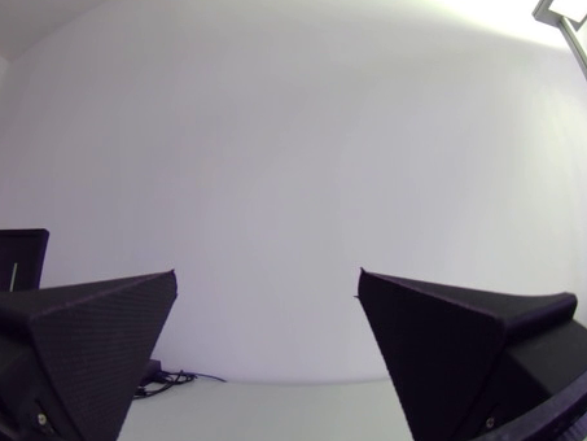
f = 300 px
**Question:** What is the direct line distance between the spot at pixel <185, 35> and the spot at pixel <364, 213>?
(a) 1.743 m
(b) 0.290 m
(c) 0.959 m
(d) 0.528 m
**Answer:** c

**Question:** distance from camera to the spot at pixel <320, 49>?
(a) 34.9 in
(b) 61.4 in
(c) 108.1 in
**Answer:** a

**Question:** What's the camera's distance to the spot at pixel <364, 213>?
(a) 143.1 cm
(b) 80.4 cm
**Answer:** b

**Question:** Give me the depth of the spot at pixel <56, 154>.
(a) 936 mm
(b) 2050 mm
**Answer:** a

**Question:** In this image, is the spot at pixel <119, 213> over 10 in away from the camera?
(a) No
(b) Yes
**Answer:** b

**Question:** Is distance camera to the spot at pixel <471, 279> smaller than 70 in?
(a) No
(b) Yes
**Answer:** b

